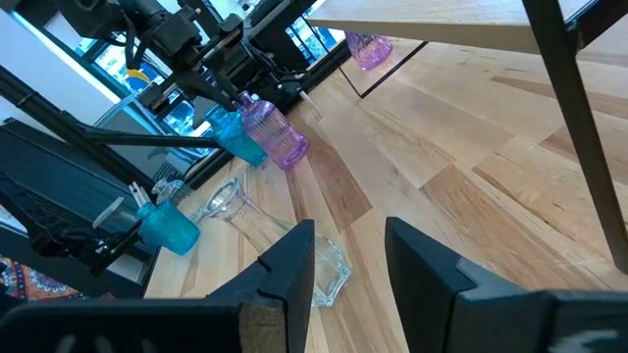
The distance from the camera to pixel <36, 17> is 106 in.
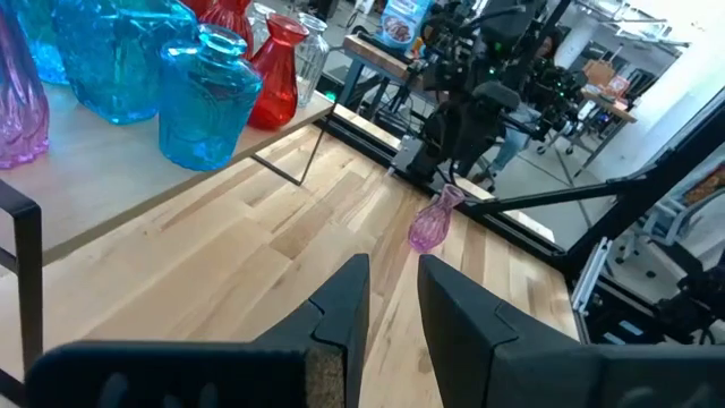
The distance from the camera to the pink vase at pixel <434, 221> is 23 in.
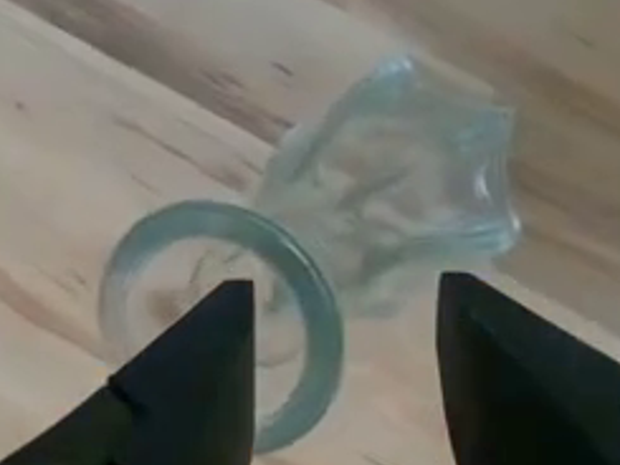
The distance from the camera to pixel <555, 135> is 8 in.
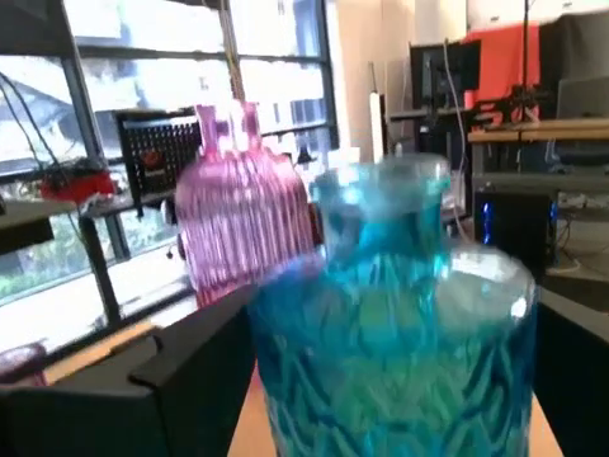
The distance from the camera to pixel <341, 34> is 169 in.
